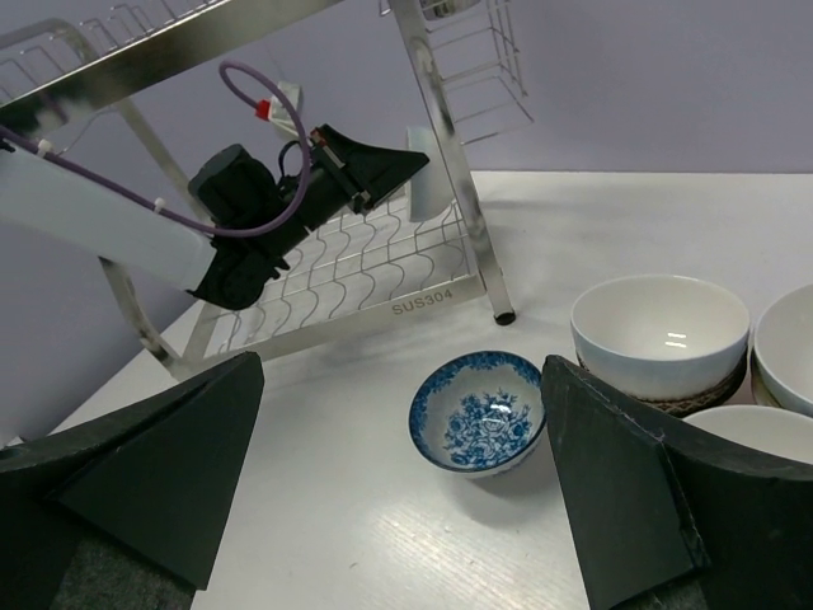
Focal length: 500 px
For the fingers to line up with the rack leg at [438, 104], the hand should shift 0.022 m right.
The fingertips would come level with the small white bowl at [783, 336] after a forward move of 0.114 m.
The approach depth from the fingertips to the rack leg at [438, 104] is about 0.338 m.
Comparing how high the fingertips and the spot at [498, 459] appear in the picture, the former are higher.
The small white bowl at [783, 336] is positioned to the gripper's right.
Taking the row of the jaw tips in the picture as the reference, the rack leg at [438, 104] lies above it.
